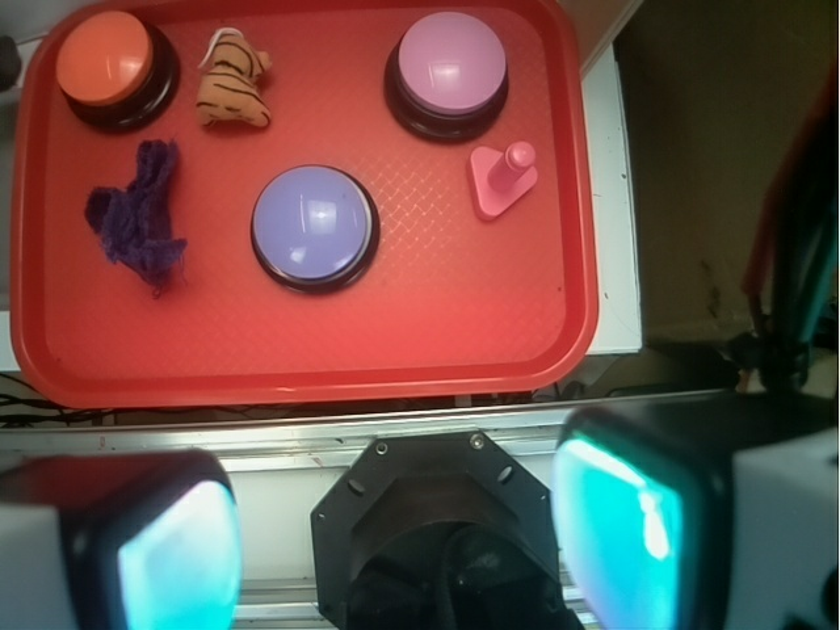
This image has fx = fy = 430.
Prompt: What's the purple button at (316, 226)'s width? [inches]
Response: approximately 3.0 inches

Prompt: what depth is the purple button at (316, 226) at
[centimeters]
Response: approximately 27.1 centimeters

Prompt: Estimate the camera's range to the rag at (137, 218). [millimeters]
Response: approximately 254 millimeters

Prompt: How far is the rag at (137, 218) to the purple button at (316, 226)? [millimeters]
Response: approximately 108 millimeters

